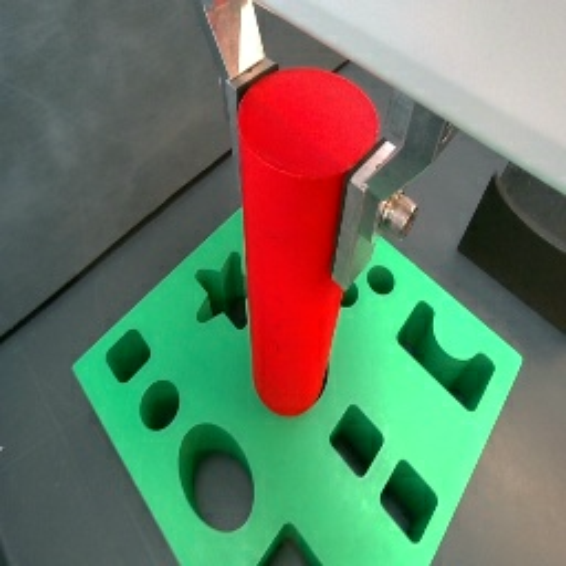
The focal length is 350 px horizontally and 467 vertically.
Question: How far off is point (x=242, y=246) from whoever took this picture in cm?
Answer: 29.2

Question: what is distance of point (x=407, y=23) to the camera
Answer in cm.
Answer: 6.7

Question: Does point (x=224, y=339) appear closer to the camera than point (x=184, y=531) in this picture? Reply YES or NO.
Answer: NO.

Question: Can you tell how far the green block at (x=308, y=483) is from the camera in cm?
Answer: 20.9

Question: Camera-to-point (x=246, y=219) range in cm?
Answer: 13.9

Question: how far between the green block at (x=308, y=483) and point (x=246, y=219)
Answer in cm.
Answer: 13.4

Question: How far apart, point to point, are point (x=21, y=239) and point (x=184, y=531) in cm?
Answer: 24.9

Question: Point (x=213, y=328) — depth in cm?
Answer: 25.7

